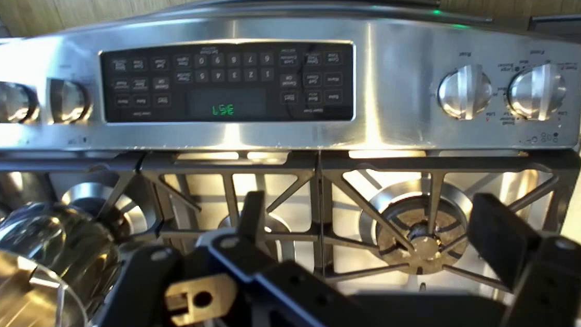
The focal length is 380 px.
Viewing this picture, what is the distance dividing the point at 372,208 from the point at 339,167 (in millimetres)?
71

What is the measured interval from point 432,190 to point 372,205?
2.80 inches

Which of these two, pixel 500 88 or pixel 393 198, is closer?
pixel 500 88

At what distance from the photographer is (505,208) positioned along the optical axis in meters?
0.141

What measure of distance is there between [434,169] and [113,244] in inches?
16.28

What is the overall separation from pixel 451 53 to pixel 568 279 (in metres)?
0.348

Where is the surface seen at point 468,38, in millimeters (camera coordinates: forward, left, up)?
(392, -184, 130)

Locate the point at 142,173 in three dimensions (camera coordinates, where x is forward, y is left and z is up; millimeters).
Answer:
(460, 178, -13)

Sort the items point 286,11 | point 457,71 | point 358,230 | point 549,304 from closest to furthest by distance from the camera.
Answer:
point 549,304
point 457,71
point 286,11
point 358,230

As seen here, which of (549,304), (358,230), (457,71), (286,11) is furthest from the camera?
(358,230)

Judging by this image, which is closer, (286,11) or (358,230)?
(286,11)

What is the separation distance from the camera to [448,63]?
39.7 centimetres

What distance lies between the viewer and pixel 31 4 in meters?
1.354

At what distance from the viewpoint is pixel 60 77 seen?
447 millimetres

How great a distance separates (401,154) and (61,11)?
140.9 centimetres

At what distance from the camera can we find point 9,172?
0.481 m

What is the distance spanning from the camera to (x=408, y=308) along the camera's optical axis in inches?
3.60

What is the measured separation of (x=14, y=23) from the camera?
4.578ft

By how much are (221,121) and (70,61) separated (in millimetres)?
190

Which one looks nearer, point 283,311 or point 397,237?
point 283,311

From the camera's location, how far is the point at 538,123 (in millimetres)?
401

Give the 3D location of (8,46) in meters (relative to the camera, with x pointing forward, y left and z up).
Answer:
(0.446, 0.328, 0.136)

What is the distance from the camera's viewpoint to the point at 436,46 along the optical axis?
396mm
